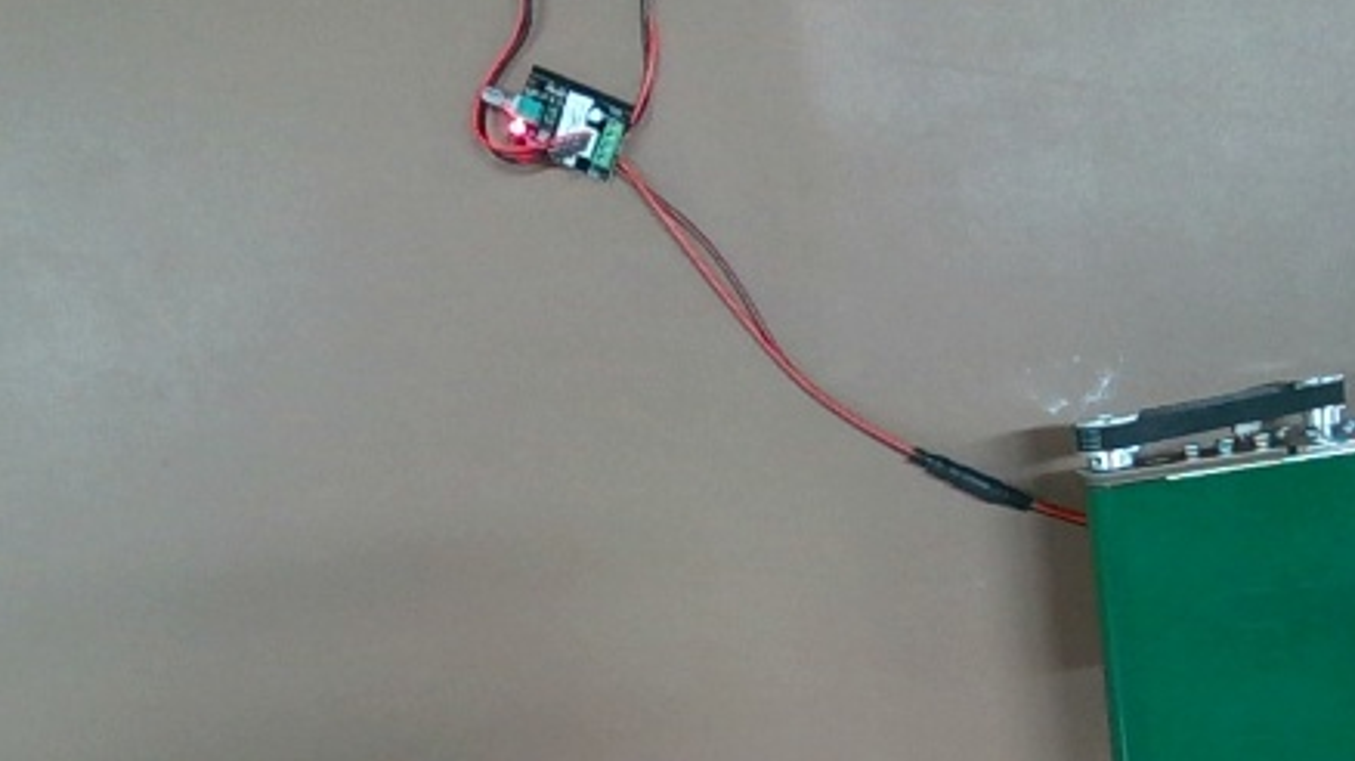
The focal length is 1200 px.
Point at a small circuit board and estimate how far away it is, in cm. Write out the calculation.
Pixel: (570, 116)
Edge pixels: (510, 99), (618, 145)
Span in the image = sqrt((618 - 510)**2 + (145 - 99)**2) = 117 px
Actual span ~ 5.2 cm
Depth = focal length * actual span / span in the image = 1200 * 5.2 / 117 = 53.3 cm
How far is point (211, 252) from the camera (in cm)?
55.5
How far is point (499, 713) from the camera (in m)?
0.59
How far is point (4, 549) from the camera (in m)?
0.58
